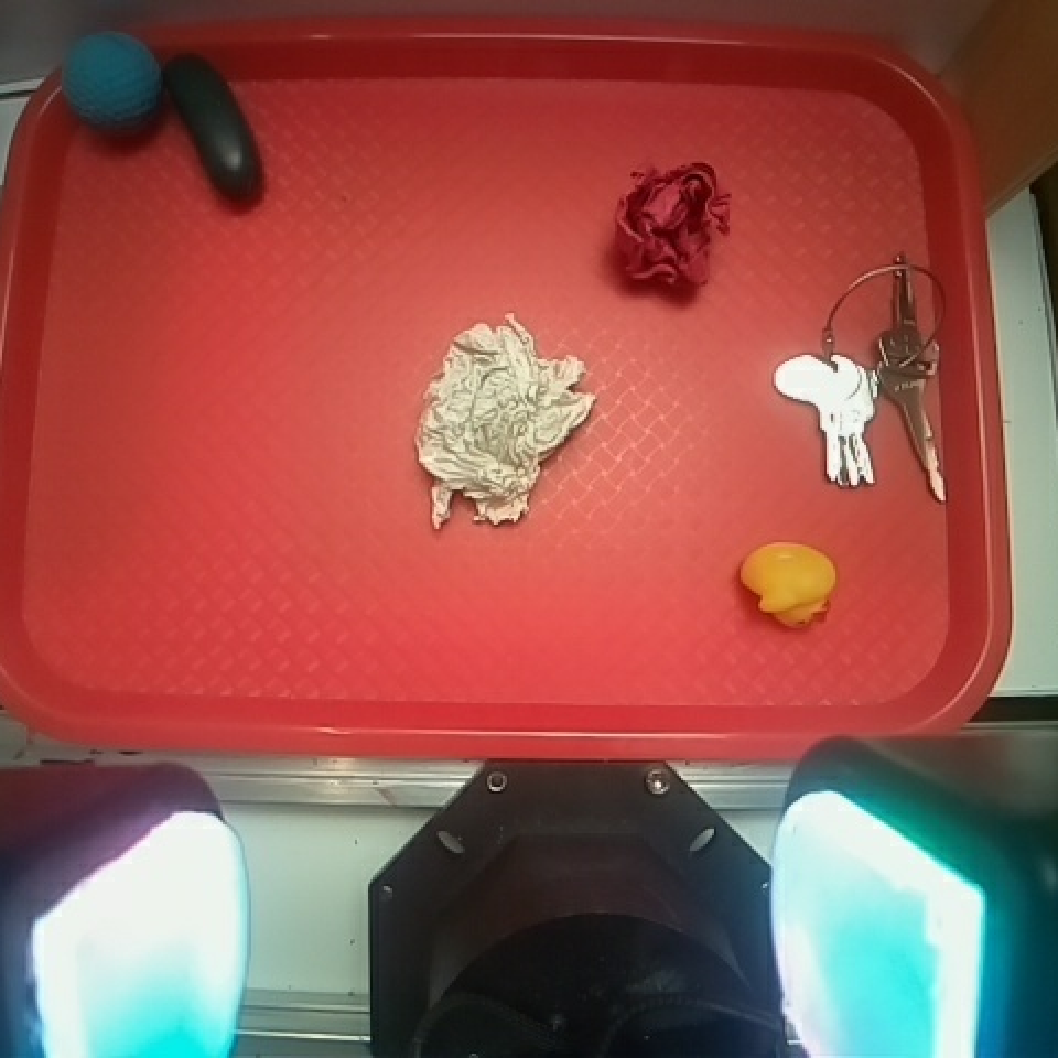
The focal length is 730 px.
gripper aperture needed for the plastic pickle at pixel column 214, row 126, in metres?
roughly 0.024 m
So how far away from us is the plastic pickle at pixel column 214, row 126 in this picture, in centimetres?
roughly 29.3 cm
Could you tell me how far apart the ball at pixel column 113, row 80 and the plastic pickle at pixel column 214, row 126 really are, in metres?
roughly 0.047 m
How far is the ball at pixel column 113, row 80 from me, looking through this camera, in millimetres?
roughly 286 mm
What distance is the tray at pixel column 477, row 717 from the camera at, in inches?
roughly 11.1 in
